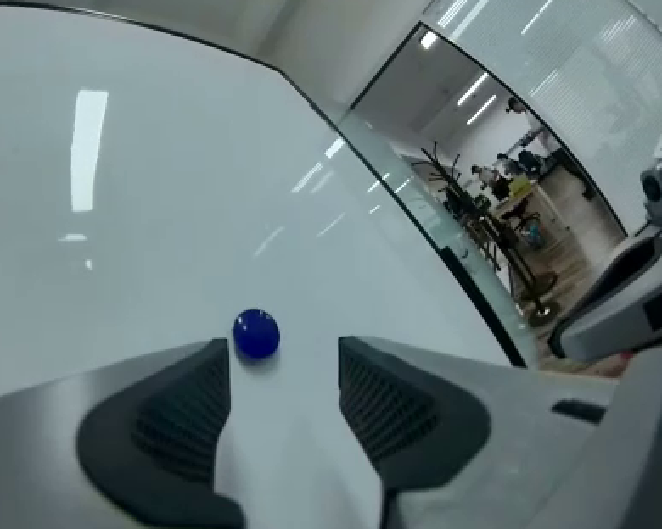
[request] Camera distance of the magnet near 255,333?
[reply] roughly 14.1 cm
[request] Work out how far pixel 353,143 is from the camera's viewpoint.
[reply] roughly 133.1 cm
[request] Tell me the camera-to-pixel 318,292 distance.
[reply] roughly 20.9 cm
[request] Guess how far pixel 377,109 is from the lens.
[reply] roughly 221.8 cm
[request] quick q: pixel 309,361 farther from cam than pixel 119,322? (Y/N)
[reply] Y
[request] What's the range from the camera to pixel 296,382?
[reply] roughly 15.6 cm
